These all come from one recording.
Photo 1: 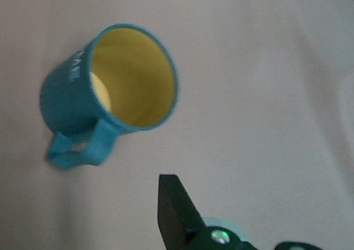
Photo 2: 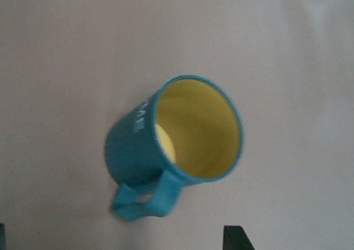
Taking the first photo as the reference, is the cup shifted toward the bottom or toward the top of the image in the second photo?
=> toward the bottom
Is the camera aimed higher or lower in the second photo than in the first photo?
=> higher
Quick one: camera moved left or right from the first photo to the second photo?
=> left
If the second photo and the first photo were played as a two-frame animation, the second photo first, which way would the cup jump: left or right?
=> left
